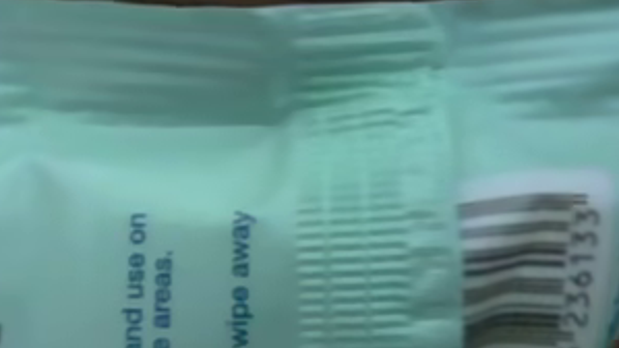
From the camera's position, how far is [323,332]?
0.051 metres

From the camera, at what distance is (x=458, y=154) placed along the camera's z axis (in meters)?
0.054

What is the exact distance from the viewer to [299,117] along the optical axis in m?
0.055

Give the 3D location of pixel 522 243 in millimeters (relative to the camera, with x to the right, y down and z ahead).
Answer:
(17, 6, 53)

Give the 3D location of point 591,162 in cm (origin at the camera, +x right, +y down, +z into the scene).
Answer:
(2.3, -0.1, 5.5)

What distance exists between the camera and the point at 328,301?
0.167ft

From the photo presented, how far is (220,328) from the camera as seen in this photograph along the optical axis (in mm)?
51

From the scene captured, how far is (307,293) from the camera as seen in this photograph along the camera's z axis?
0.051 metres

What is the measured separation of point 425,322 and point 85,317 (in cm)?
2.6

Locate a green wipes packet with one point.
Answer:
[268, 183]

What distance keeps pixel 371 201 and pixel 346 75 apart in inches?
0.43

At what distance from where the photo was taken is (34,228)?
5.1 cm

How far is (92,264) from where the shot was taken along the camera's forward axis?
0.165ft
